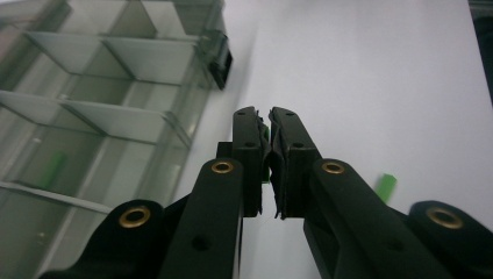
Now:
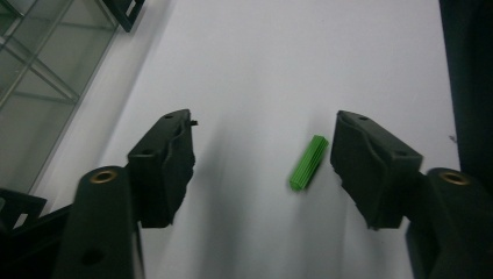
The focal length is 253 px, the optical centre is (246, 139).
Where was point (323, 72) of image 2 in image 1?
[386, 119]
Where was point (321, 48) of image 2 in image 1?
[381, 98]
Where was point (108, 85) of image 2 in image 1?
[210, 133]
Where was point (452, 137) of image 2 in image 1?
out of view
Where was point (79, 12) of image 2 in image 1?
[197, 82]
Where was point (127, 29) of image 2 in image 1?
[221, 88]
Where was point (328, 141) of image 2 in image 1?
[396, 179]
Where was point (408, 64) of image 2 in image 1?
[460, 109]
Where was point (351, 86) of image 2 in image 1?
[411, 130]
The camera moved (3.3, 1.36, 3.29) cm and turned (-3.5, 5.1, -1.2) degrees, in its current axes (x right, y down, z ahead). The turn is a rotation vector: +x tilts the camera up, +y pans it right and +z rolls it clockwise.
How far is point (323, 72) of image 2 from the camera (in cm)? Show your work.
Match in image 1: (386, 119)
Lens distortion: small
With the camera's turn undone = (386, 119) rotated by (3.5, -5.1, 1.2) degrees = (359, 107)
Disparity in x = 359 − 323 = 36 px
Pixels from centre = 359 − 246 = 113 px
Depth = (focal length × move right − pixels from centre × move ahead) ÷ disparity = (253 × 3.3 − 113 × 3.29) ÷ 36 = (834.9 − 371.77) ÷ 36 = 463.13 ÷ 36 = 12.9 cm
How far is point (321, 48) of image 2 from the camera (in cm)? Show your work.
Match in image 1: (381, 98)
Lens distortion: small
With the camera's turn undone = (381, 98) rotated by (3.5, -5.1, 1.2) degrees = (356, 87)
Disparity in y = 87 − 48 = 39 px
Pixels from centre = 87 − 139 = -52 px
Depth = (focal length × move down − pixels from centre × move ahead) ÷ disparity = (253 × 1.36 − (-52) × 3.29) ÷ 39 = (344.08 − (-171.08)) ÷ 39 = 515.16 ÷ 39 = 13.2 cm
